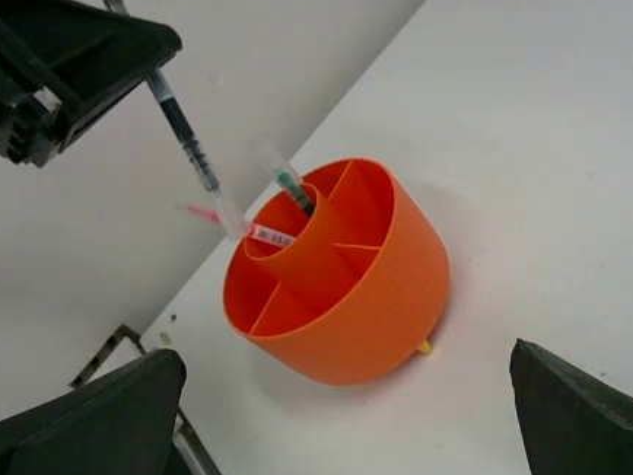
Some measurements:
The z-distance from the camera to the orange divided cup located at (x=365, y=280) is 33.1 cm.
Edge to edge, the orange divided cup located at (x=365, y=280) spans 13.3 cm.
